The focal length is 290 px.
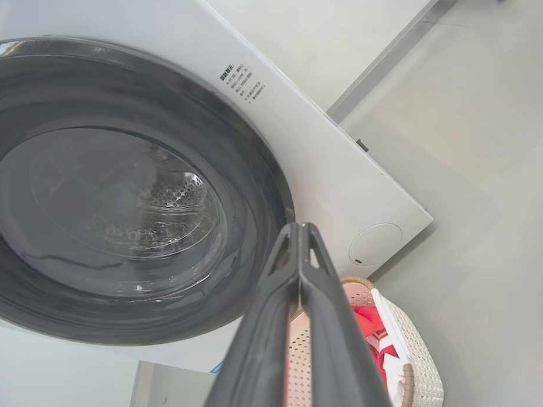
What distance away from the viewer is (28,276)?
0.470 m

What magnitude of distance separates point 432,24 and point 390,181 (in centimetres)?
83.3

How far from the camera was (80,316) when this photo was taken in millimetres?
513

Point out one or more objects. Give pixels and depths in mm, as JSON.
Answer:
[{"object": "basket", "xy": [422, 372], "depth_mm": 350}]

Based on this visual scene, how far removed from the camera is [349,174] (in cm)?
46.0

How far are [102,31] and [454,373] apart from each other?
63.6cm

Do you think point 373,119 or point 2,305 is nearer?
point 2,305

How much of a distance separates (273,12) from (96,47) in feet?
2.170

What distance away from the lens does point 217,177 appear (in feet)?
1.358

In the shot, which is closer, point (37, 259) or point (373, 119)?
point (37, 259)

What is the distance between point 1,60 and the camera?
0.319m

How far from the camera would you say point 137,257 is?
0.533m

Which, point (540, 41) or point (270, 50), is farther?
point (270, 50)

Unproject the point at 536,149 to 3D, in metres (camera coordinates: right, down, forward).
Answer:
(0.474, -0.100, 0.460)

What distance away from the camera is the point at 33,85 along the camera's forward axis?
33.6 centimetres

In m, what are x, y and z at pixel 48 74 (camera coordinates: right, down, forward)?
(-0.227, -0.131, 0.331)

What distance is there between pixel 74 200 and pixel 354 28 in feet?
2.795

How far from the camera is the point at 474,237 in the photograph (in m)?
0.476
